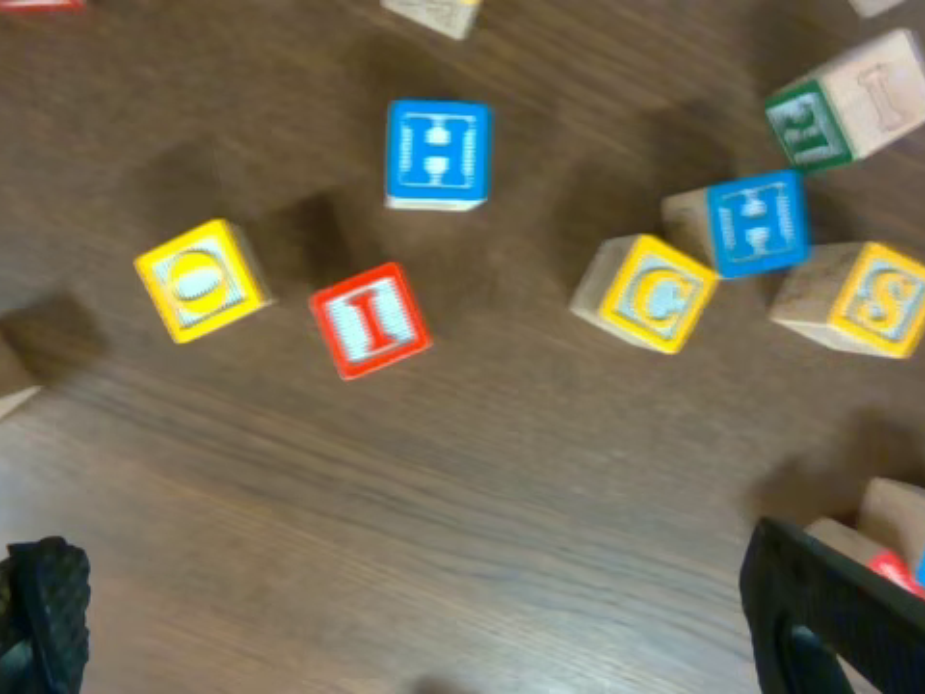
Keeping the block at (646, 288) visible while masking the yellow cube at (199, 270), from which side of the image should a card slide in: right or left?
left
Which way would you flick the yellow cube at (199, 270), left or right from the camera's view, to widen its gap to the block at (646, 288)?
left
